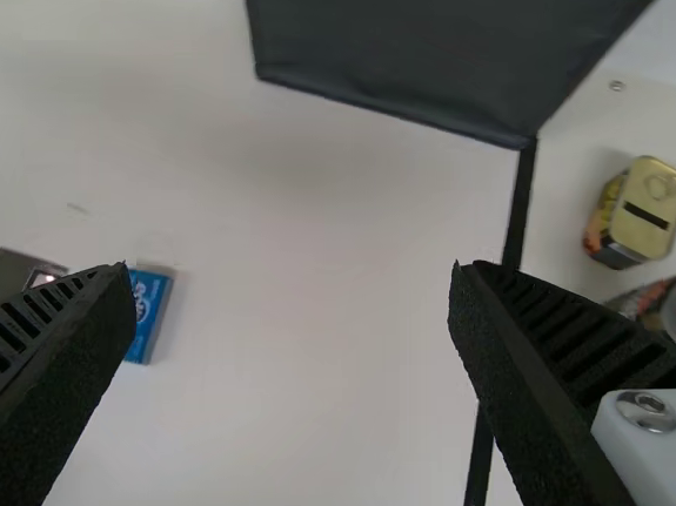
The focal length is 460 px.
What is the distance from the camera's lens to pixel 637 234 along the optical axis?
0.417 m

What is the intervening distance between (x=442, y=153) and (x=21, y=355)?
453mm

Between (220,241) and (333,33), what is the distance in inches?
8.54

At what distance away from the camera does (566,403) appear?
0.070 metres

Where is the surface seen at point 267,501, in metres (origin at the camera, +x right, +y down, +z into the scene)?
(-0.057, 0.201, 0.372)

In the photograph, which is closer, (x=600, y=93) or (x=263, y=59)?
(x=263, y=59)

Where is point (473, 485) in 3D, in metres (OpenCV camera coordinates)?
(0.112, 0.194, 0.387)

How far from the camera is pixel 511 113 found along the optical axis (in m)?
0.446

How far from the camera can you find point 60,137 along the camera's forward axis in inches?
18.01

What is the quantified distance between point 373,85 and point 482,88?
0.349 ft

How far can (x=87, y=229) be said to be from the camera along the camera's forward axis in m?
0.430

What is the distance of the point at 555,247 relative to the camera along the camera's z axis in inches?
18.05

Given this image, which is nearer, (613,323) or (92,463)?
(613,323)

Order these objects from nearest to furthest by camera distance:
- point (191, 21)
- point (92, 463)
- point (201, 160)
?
point (92, 463)
point (201, 160)
point (191, 21)

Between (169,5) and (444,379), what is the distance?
50.2 centimetres

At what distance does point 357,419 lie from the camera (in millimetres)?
396

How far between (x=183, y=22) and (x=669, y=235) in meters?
0.540

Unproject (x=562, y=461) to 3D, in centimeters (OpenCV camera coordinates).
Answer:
(3.1, 2.9, 6.4)

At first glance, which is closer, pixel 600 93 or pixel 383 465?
pixel 383 465

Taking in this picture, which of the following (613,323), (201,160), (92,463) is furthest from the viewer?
(201,160)

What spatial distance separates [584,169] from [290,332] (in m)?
0.349

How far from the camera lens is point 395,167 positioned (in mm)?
473

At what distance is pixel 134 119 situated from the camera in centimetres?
46.9
